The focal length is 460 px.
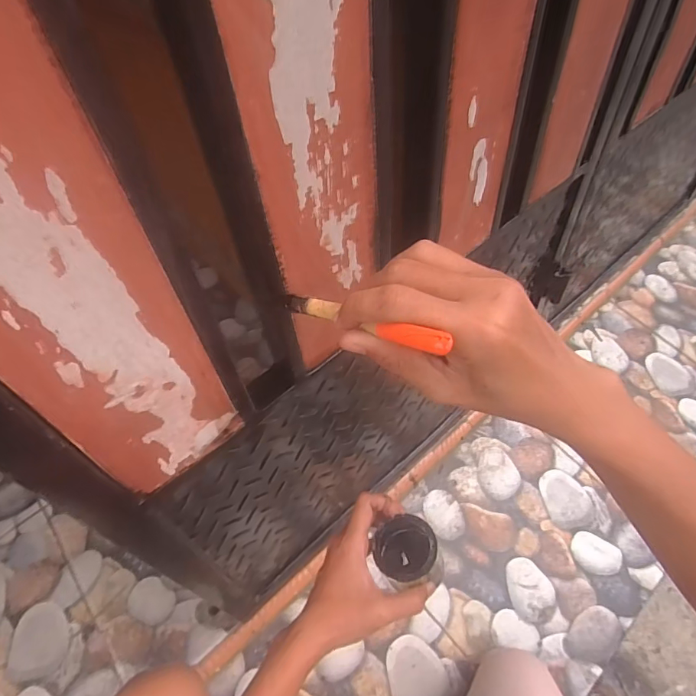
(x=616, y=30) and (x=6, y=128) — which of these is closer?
(x=6, y=128)

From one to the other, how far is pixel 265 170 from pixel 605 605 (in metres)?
0.880

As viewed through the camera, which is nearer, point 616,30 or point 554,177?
point 616,30

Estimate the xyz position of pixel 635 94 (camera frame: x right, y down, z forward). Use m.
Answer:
(0.363, -0.320, 0.582)

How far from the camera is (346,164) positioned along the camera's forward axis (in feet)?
1.016

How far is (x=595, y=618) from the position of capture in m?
0.750

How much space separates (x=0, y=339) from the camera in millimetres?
219

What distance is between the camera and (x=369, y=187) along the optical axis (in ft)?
1.102

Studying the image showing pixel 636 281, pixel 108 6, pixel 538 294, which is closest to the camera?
pixel 108 6

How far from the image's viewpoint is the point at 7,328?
21.9cm

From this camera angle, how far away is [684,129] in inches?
33.15

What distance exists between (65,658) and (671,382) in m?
1.226

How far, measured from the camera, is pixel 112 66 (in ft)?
0.622

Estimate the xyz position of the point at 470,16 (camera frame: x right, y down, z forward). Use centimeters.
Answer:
(8.3, -22.4, 31.2)

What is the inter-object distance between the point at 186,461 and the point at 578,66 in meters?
0.503

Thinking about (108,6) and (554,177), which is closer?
(108,6)

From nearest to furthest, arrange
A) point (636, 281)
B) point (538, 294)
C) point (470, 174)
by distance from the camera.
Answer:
point (470, 174) → point (538, 294) → point (636, 281)

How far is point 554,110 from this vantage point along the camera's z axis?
0.461m

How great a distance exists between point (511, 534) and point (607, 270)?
2.128ft

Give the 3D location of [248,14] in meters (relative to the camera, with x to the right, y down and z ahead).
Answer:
(-0.046, -0.155, 0.215)

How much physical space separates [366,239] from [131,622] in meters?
0.710

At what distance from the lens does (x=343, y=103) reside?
0.280 m

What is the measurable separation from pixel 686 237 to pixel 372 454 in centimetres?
107.3
